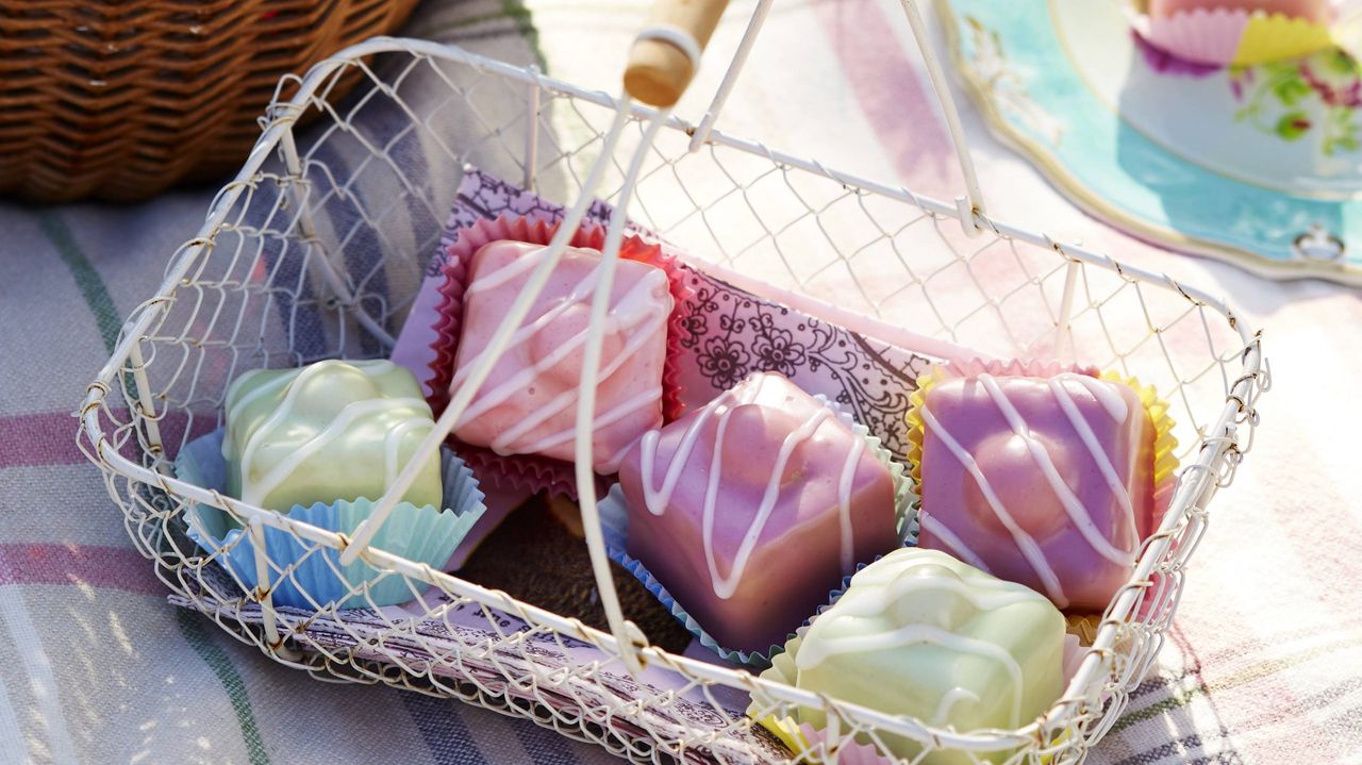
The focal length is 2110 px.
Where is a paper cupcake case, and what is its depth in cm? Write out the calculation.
Position in the image: (660, 591)
Endpoints: (643, 583), (910, 491)
Apparent size = sqrt((910 - 643)**2 + (583 - 491)**2) = 282 px
Actual size ~ 5.5 cm
Depth = focal length * actual size / apparent size = 2110 * 5.5 / 282 = 41.2 cm
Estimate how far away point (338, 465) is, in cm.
39.1
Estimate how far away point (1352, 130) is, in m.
0.52
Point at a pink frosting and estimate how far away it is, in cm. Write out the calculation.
Position in the image: (757, 510)
Endpoints: (633, 555), (879, 461)
Apparent size = sqrt((879 - 633)**2 + (555 - 461)**2) = 263 px
Actual size ~ 4.9 cm
Depth = focal length * actual size / apparent size = 2110 * 4.9 / 263 = 39.3 cm
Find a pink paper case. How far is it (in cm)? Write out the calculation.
Position in the image: (453, 316)
Endpoints: (492, 474), (584, 223)
Apparent size = sqrt((584 - 492)**2 + (474 - 223)**2) = 267 px
Actual size ~ 5.4 cm
Depth = focal length * actual size / apparent size = 2110 * 5.4 / 267 = 42.7 cm
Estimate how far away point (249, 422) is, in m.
0.40
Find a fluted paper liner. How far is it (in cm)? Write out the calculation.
Position in the image: (334, 516)
Endpoints: (189, 527), (457, 544)
Apparent size = sqrt((457 - 189)**2 + (544 - 527)**2) = 269 px
Actual size ~ 4.9 cm
Depth = focal length * actual size / apparent size = 2110 * 4.9 / 269 = 38.4 cm
